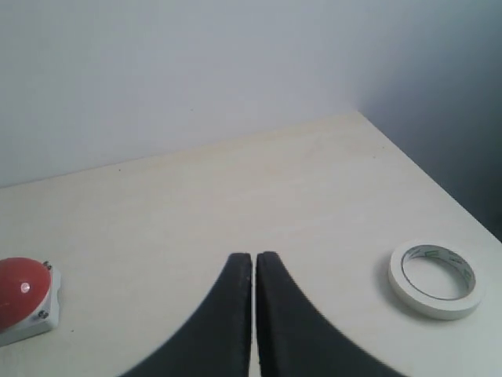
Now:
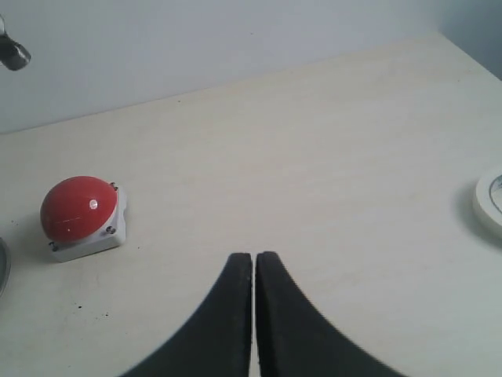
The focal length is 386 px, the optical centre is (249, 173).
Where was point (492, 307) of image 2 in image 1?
out of view
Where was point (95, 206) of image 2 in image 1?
[26, 290]
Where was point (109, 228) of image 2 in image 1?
[41, 312]
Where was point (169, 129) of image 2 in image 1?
[108, 200]
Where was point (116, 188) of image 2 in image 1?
[50, 267]
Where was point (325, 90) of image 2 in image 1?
[261, 162]
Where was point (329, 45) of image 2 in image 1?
[264, 120]
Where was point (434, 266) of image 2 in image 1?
[358, 338]
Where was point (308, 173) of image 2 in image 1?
[245, 246]
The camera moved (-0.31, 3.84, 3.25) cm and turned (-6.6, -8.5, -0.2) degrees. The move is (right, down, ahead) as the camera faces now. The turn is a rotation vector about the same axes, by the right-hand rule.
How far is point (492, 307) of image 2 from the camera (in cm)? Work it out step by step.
Same point in image 1: out of view, so can't triangulate
Depth by eye ≈ 34.3 cm
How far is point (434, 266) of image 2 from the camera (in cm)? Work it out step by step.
Same point in image 1: (358, 338)
Lens distortion: small
Without the rotation = (358, 338) rotated by (6.6, 8.5, 0.2) degrees = (416, 295)
Parallax in y = 295 − 266 = 29 px
Pixels from centre = 295 − 173 = 122 px
Depth = (focal length × move down − pixels from centre × move ahead) / parallax = (386 × 3.84 − 122 × 3.25) / 29 = (1482.24 − 396.5) / 29 = 1085.74 / 29 = 37.4 cm
